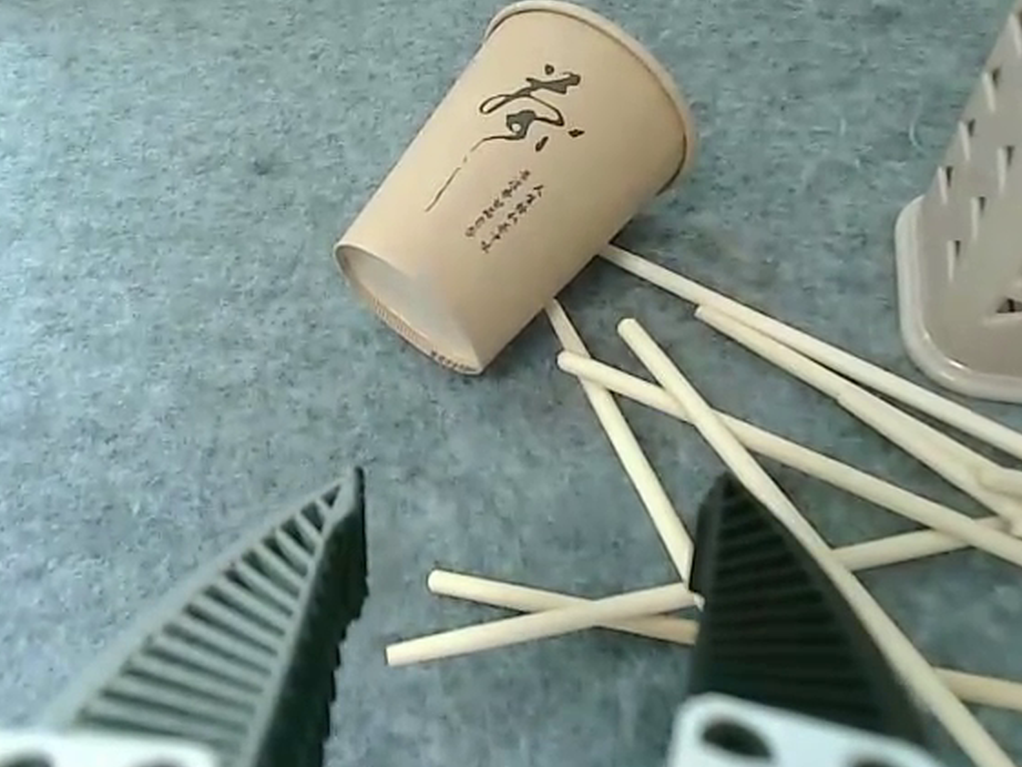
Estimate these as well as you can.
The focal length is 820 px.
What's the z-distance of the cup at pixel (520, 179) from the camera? 19 centimetres
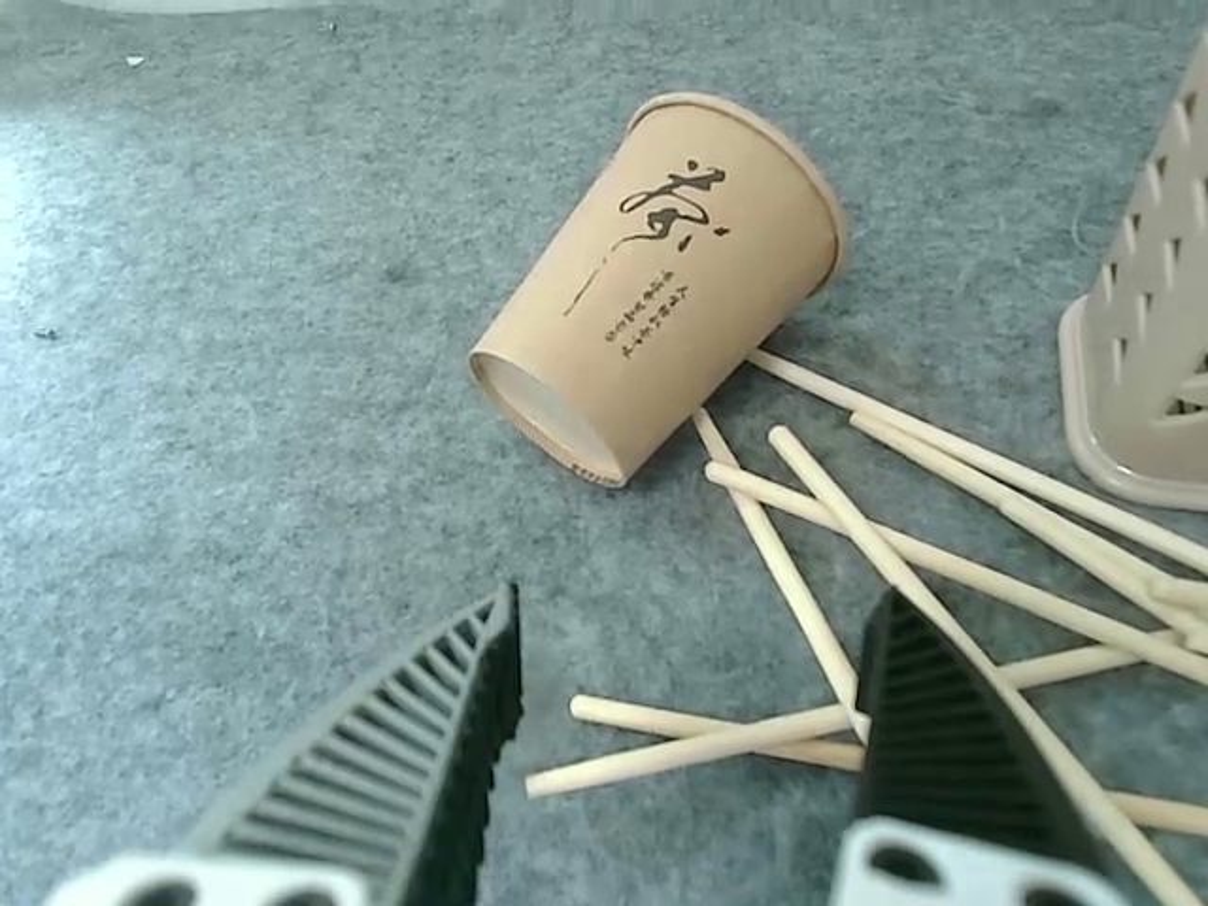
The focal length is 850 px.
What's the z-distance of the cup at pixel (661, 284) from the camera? 19 centimetres
